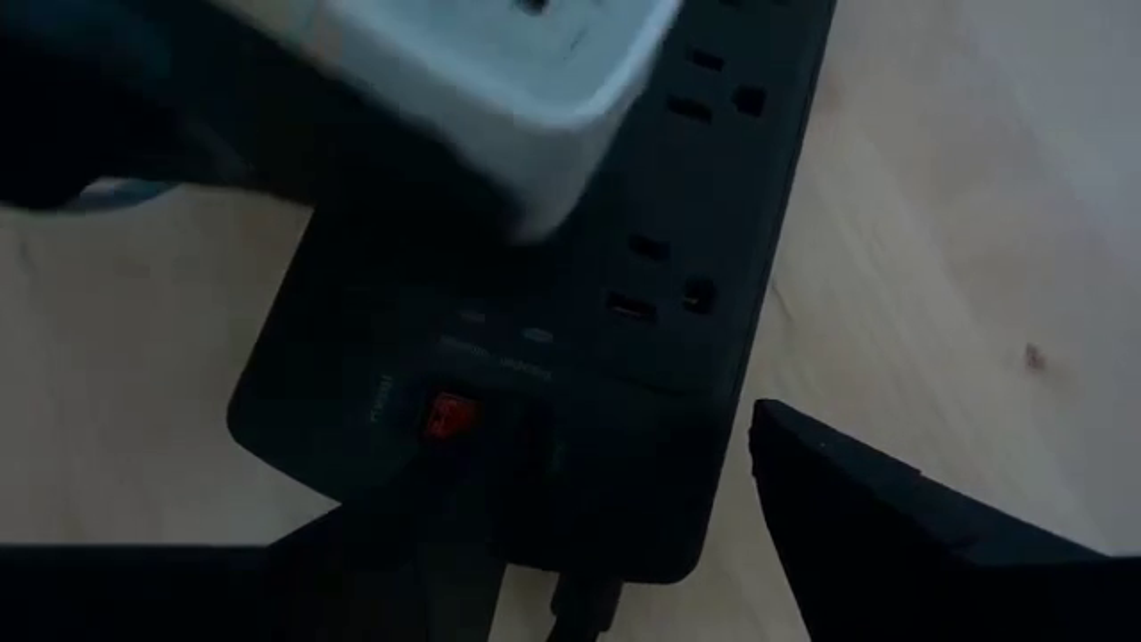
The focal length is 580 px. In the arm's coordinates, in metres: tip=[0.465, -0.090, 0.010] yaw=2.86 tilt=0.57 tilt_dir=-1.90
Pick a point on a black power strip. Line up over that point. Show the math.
Black power strip: at (589, 357)
Where the gripper would land: (632, 421)
Offset right in the picture ≈ -0.008 m
Offset up in the picture ≈ 0.010 m
Picture right, in the arm's axes = (cos(yaw), sin(yaw)) = (cos(2.86), sin(2.86)) = (-0.961, 0.278)
Picture up, in the arm's axes = (-sin(yaw), cos(yaw)) = (-0.278, -0.961)
Move = offset right · picture right + offset up · picture up = -0.008 · (-0.961, 0.278) + 0.010 · (-0.278, -0.961) = (0.005, -0.012) m
Goal = tip + move = (0.465, -0.090) + (0.005, -0.012) = (0.470, -0.102) m
Distance to move = √(0.005² + (-0.012)²) = 0.013 m
Lined up before moving (within 0.02 m)? 0.013 < 0.02, so yes
